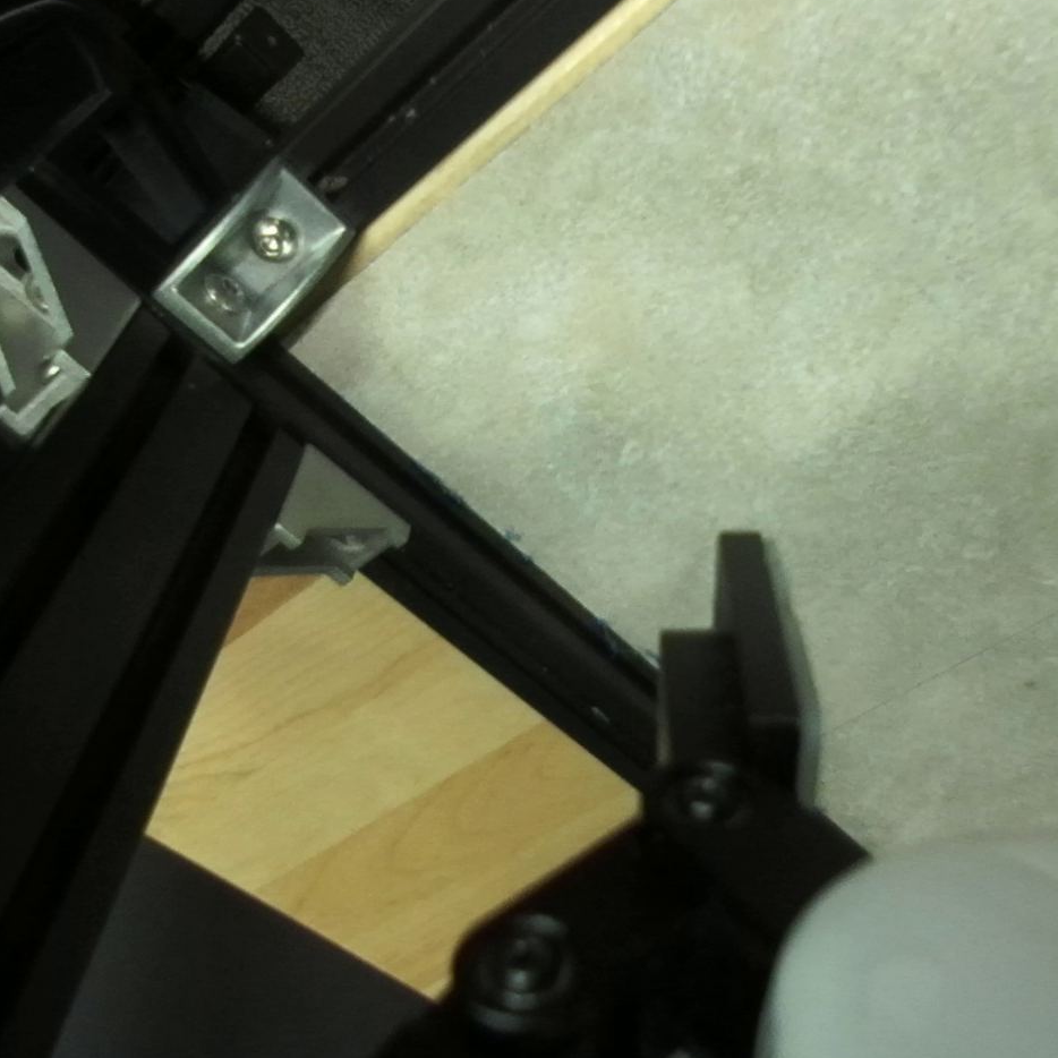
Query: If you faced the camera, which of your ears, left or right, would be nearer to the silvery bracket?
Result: right
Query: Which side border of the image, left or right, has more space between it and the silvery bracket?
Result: right
